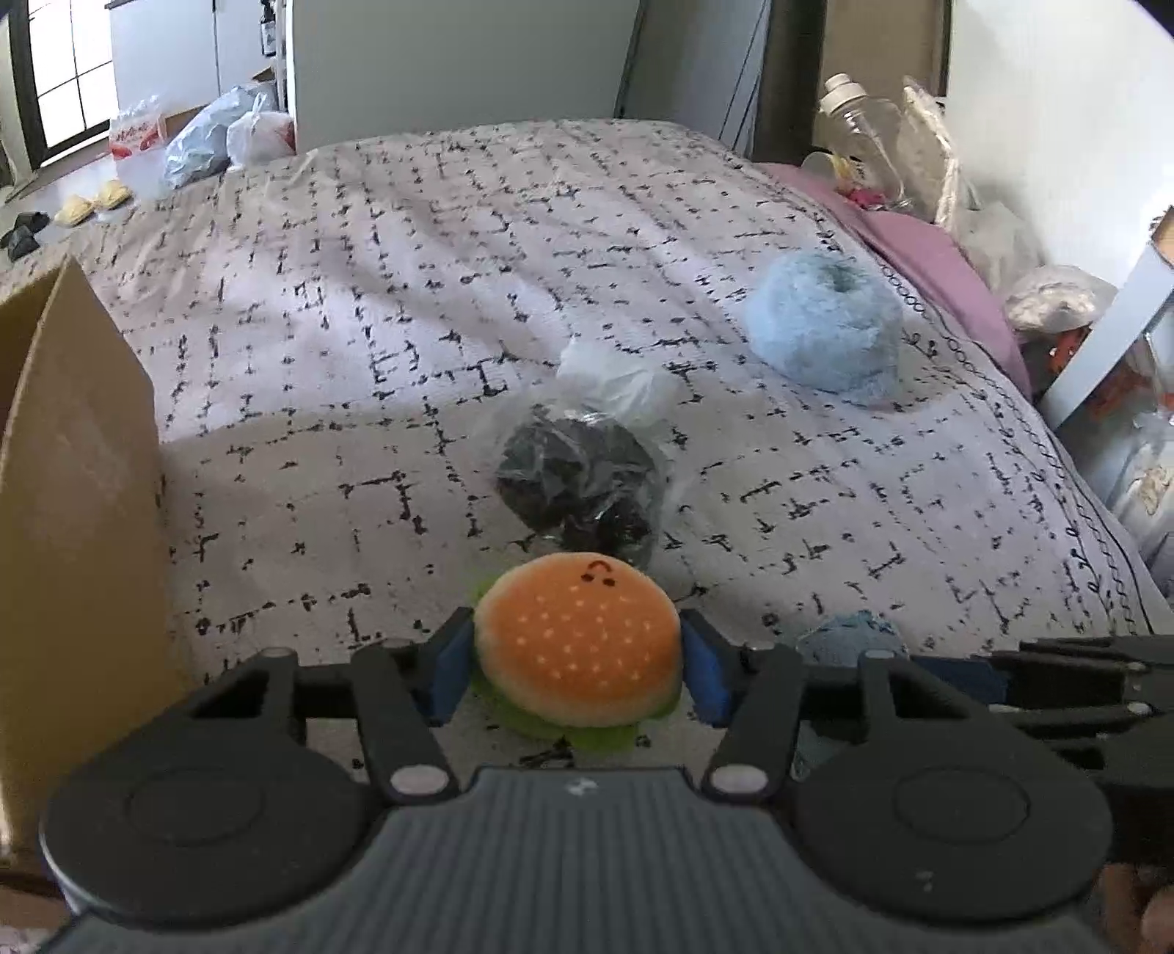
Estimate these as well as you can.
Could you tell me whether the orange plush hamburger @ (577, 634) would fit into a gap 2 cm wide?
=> no
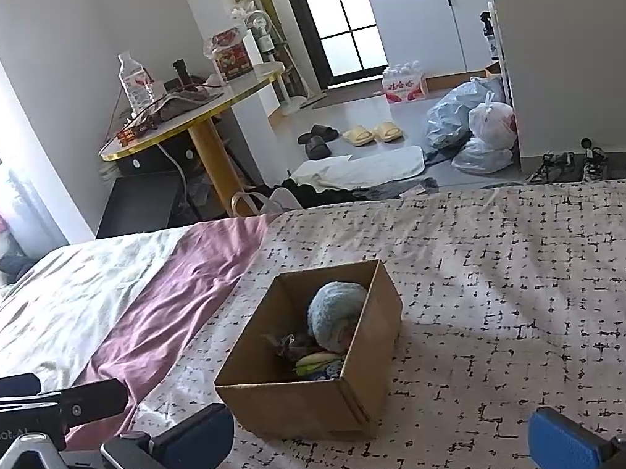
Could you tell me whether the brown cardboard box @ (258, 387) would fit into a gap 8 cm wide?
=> no
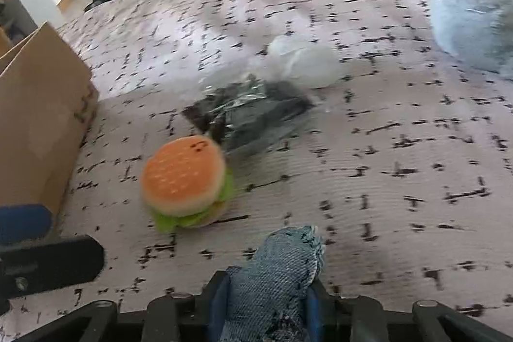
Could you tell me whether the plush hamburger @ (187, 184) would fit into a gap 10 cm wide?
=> yes
